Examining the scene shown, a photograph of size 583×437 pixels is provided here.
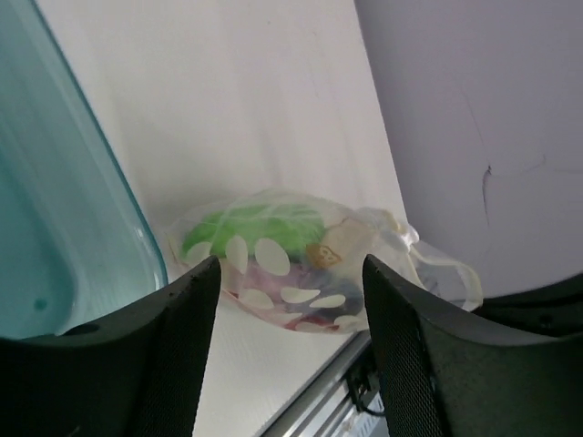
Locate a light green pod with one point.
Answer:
(244, 226)

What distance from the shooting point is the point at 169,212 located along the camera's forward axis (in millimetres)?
347

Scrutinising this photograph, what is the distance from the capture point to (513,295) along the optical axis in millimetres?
298

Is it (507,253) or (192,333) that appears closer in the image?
(192,333)

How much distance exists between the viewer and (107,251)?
0.982 ft

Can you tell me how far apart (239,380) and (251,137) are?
28.2cm

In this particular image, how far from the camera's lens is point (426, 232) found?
808 millimetres

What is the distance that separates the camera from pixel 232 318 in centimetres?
38.6

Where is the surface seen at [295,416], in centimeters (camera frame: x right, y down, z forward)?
(0.1, 24.1, 43.7)

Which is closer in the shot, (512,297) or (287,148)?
(512,297)

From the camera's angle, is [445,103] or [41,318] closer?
[41,318]

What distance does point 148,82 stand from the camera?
1.129 feet

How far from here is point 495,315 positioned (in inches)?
11.75

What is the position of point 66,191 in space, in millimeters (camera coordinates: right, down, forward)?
(-181, -23, 280)

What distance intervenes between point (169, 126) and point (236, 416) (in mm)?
309

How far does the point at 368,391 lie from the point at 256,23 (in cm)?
55.2

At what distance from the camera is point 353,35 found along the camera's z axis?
2.212 ft
